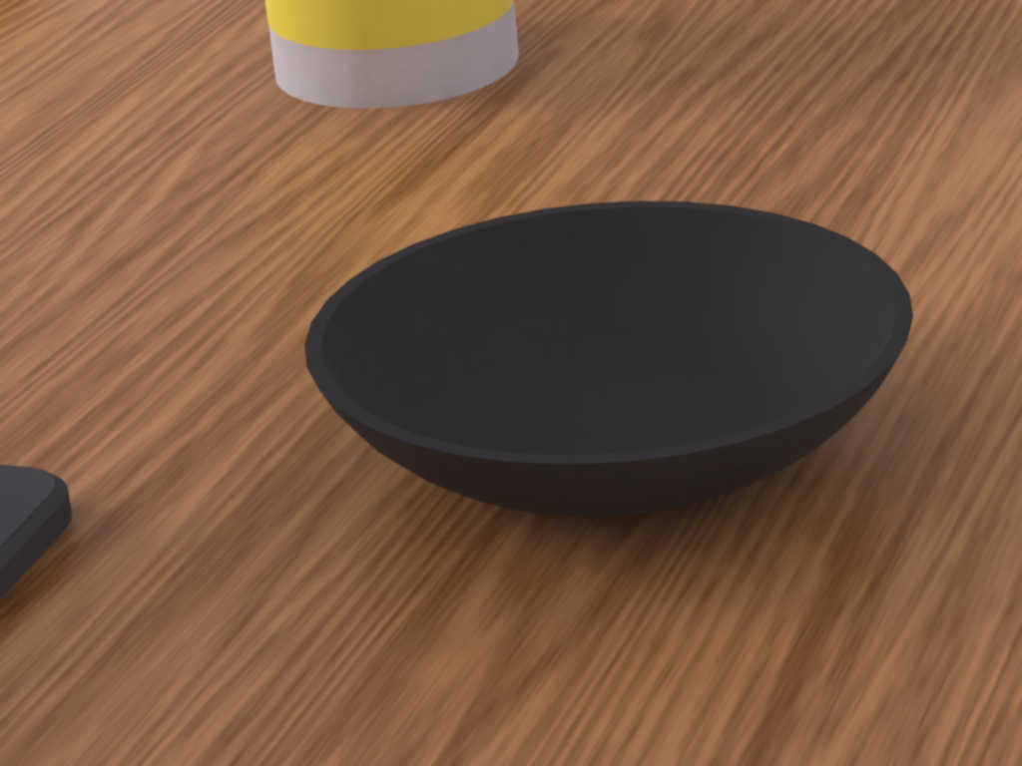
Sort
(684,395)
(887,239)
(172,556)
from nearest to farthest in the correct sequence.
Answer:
(172,556)
(684,395)
(887,239)

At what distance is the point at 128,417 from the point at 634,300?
0.326 ft

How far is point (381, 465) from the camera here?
49.2 cm

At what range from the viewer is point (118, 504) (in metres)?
0.487

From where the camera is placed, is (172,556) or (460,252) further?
(460,252)

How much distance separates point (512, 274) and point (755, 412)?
60 mm

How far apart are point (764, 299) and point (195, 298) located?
0.126 m

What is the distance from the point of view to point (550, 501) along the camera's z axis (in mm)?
445

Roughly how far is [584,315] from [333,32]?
15.9cm

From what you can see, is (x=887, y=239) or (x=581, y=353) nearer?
(x=581, y=353)

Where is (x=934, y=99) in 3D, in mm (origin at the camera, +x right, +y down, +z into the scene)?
(99, -66, 633)

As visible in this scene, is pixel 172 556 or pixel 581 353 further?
pixel 581 353

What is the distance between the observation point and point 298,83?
665mm

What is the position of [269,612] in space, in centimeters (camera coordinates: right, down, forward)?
(-4.0, 3.8, 44.9)

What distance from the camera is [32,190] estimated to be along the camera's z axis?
62.8 centimetres

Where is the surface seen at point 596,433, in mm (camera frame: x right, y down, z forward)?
(15, 9, 488)

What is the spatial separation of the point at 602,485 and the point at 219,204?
0.199m

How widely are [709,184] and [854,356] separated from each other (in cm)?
12.2

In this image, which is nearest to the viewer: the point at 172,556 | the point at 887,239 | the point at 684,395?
the point at 172,556

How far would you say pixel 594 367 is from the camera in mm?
512

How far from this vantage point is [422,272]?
0.514m

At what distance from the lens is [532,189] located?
60.4 centimetres

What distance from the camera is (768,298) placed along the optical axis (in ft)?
1.676
